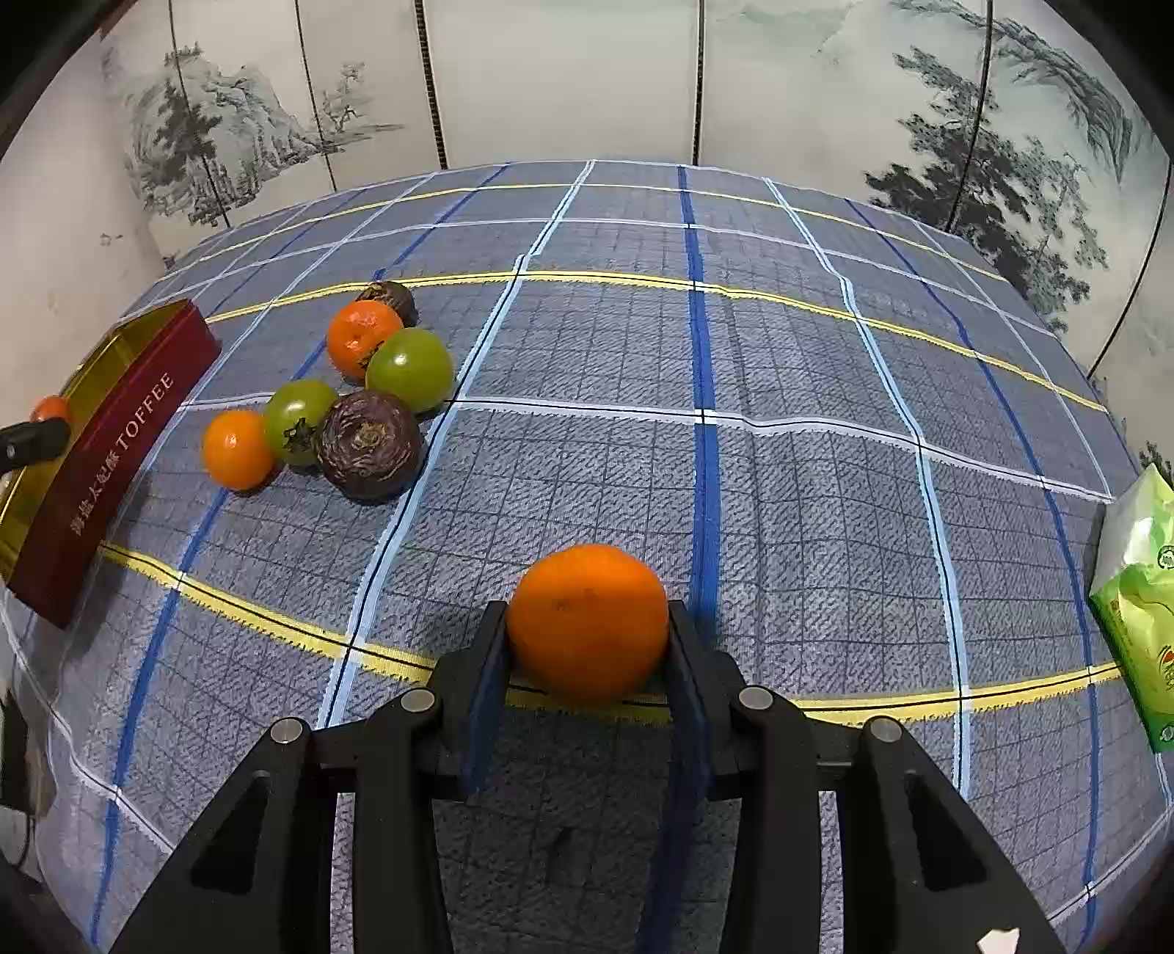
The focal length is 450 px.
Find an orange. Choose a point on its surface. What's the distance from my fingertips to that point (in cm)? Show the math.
Where the fingertips would meet: at (587, 621), depth ≈ 12.9 cm
Orange: at (588, 610), depth ≈ 9.5 cm
Ahead = object depth - fingertip depth = 9.5 - 12.9 = -3.4 cm
Right of the fingertips ≈ 0.0 cm
Down from the fingertips ≈ -1.2 cm
Straight-line distance = √(ahead² + right² + down²) = √((-3.4)² + 0.0² + (-1.2)²) = 3.6 cm
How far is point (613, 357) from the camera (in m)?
0.195
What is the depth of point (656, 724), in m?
0.108
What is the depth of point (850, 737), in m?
0.066
